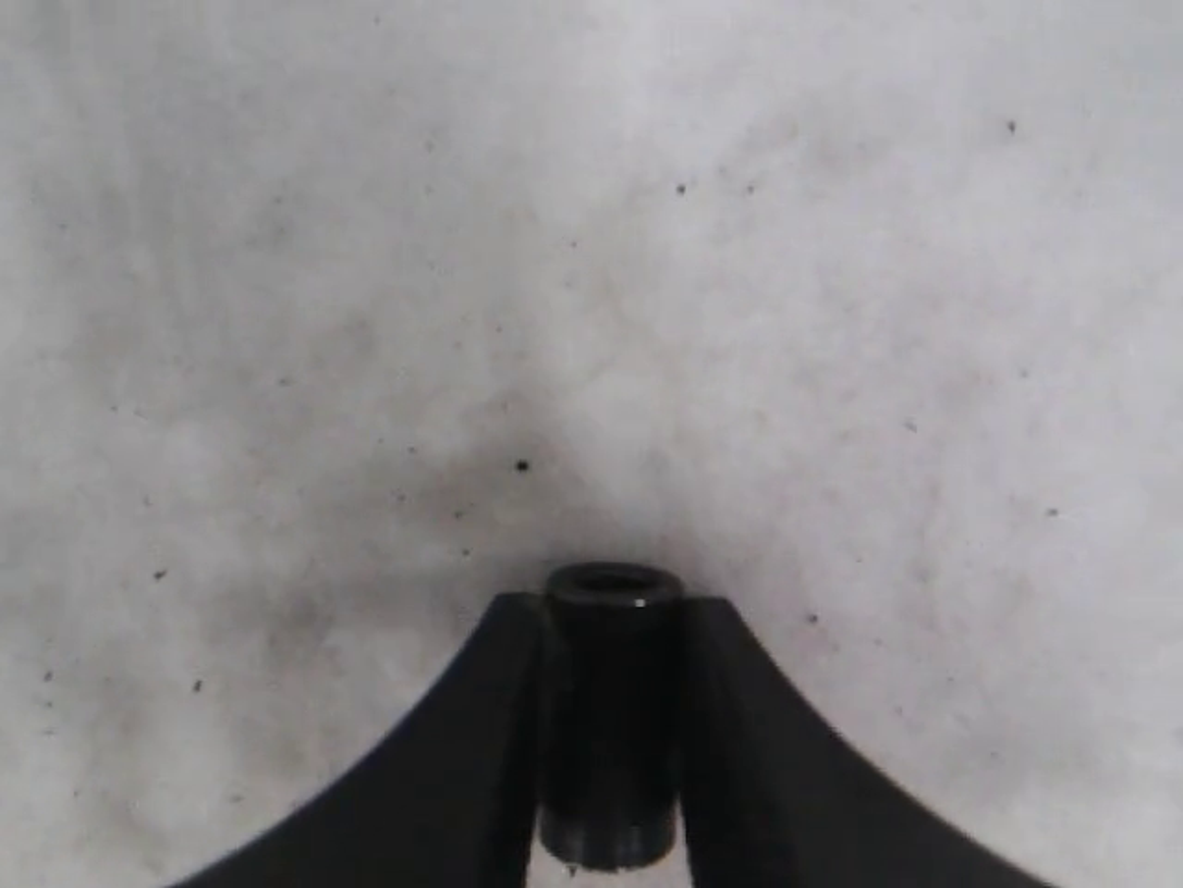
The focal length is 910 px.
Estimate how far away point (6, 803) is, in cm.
12.9
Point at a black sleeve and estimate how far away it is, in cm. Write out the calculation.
Location: (610, 722)
Endpoints: (550, 715), (676, 718)
Size in the image = sqrt((676 - 550)^2 + (718 - 715)^2) = 126 px
Physical size ≈ 1.5 cm
Distance = focal length * physical size / size in the image = 910 * 1.5 / 126 = 10.8 cm
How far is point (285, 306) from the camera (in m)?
0.13
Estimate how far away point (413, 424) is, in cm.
12.7
